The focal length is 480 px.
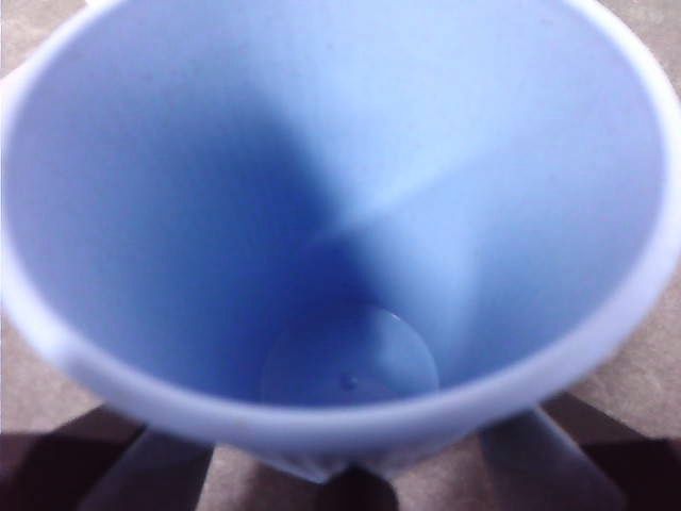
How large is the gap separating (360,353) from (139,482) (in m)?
0.07

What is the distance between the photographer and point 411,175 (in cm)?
10.3

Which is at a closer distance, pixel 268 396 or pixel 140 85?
pixel 140 85

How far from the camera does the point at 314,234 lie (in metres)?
0.12

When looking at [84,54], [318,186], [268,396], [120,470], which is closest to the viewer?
[84,54]

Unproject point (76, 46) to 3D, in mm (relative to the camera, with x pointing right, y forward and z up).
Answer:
(-39, 68, 29)

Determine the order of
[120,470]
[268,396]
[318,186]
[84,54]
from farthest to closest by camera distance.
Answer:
[268,396], [318,186], [120,470], [84,54]

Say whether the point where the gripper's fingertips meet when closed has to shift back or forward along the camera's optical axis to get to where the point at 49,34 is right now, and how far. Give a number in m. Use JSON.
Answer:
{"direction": "forward", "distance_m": 0.099}

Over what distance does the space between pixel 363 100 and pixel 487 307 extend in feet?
0.16

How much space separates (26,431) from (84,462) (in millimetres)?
11

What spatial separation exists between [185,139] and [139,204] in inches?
0.57

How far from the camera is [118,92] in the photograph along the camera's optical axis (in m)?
0.07

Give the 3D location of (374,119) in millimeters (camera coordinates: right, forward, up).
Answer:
(5, 95, 27)

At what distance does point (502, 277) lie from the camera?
0.298 feet

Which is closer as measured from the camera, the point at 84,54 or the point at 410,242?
the point at 84,54

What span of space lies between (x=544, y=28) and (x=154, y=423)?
0.218 ft

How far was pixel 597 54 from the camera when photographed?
6.1cm

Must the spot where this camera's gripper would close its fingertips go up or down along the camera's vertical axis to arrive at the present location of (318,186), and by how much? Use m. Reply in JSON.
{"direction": "up", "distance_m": 0.042}

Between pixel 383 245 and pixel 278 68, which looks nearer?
pixel 278 68

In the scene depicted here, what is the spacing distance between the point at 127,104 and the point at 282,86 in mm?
28

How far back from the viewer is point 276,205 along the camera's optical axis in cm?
11.2

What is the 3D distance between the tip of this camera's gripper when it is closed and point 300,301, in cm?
2.2

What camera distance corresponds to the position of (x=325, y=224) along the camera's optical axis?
0.401 feet

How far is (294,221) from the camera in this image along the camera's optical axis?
0.12 metres

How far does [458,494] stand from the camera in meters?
0.13

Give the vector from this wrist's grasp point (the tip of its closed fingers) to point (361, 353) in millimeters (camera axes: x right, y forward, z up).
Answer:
(4, 11, -4)

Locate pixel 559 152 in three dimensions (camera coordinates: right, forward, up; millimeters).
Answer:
(31, 71, 15)
